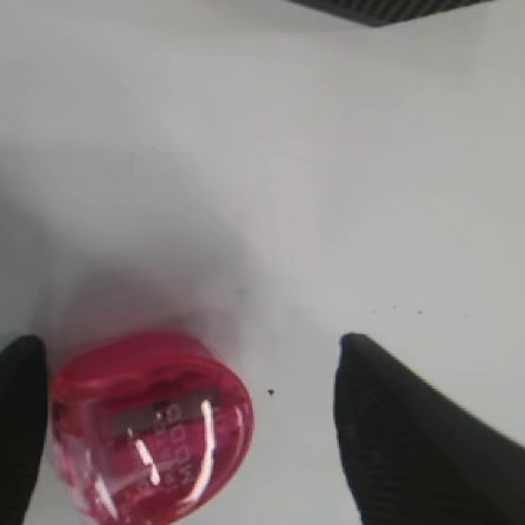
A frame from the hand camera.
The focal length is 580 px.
Prompt: what depth is the pink pencil sharpener at
[A] 5.9 centimeters [B] 11.6 centimeters
Response: [B]

Prompt: need to line up on the pink pencil sharpener, how much each way
Response: Left: 0.8 centimeters and down: 0.7 centimeters

